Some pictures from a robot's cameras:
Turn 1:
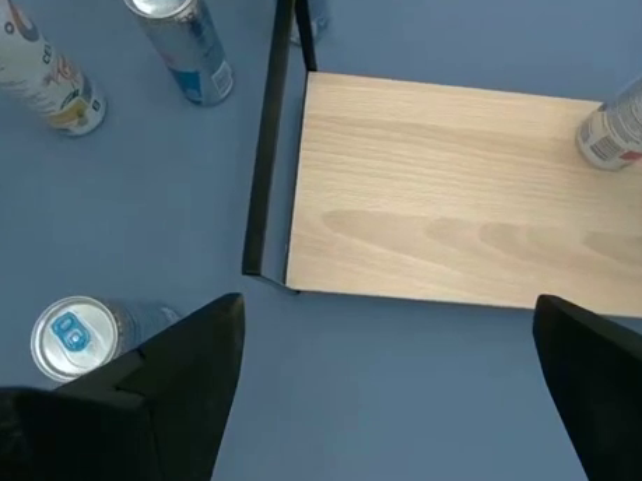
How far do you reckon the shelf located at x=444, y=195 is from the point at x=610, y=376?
0.325 m
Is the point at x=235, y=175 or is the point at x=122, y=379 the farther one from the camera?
The point at x=235, y=175
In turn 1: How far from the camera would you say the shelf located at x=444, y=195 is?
0.390 m
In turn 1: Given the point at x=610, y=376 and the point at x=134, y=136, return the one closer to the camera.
The point at x=610, y=376
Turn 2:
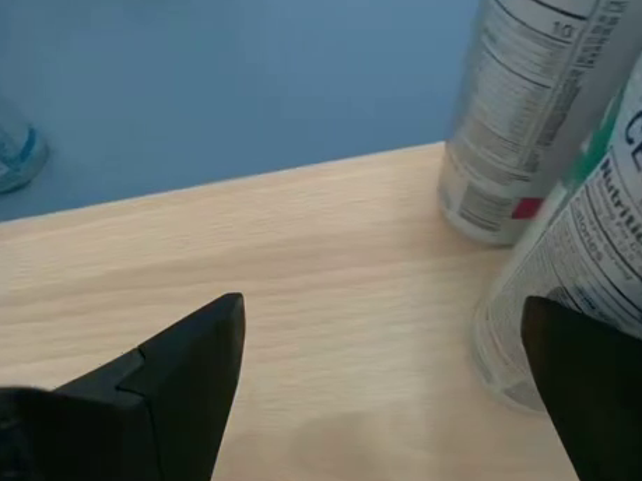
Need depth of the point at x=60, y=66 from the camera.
0.353 m
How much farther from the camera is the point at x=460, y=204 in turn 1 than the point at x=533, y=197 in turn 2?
0.223 m
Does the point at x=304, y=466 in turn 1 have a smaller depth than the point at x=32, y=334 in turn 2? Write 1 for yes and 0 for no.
0
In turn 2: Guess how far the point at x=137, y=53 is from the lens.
0.350 m
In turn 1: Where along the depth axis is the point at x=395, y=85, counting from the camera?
0.406 m
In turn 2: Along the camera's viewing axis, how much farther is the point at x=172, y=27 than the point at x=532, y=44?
0.247 m
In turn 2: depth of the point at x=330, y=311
0.207 m
